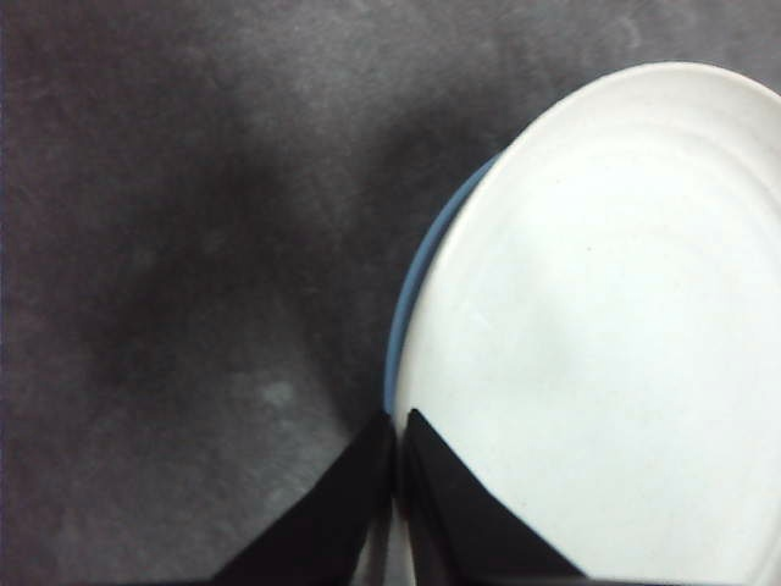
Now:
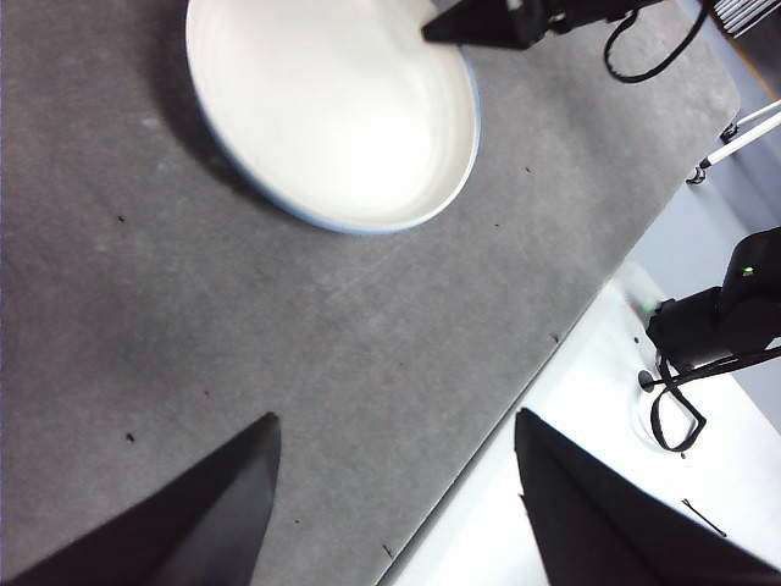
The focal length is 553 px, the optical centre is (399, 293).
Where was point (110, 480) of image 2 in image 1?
out of view
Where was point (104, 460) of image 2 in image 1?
out of view
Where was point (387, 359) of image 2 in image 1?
out of view
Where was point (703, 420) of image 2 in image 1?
out of view
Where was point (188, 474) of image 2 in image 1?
on the gripper
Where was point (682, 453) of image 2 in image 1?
out of view
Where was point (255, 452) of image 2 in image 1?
on the gripper
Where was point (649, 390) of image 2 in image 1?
out of view
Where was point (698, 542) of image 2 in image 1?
on the gripper
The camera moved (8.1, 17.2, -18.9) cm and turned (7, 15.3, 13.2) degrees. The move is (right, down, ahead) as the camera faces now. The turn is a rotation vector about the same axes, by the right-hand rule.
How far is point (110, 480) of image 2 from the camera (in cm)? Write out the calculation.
In image 1: out of view, so can't triangulate
Estimated depth ≈ 27.1 cm
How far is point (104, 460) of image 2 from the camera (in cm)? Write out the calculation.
In image 1: out of view, so can't triangulate
Estimated depth ≈ 27.3 cm
